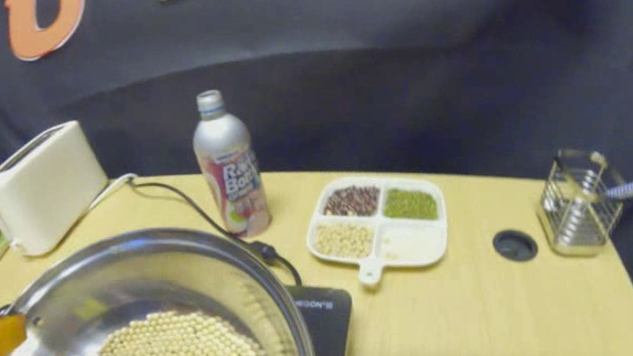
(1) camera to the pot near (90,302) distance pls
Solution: 241 millimeters
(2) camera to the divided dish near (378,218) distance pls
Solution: 391 millimeters
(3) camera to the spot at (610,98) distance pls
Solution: 420 millimeters
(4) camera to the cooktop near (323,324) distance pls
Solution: 240 millimeters
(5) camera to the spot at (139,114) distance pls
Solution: 648 millimeters
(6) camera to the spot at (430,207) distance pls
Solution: 399 millimeters
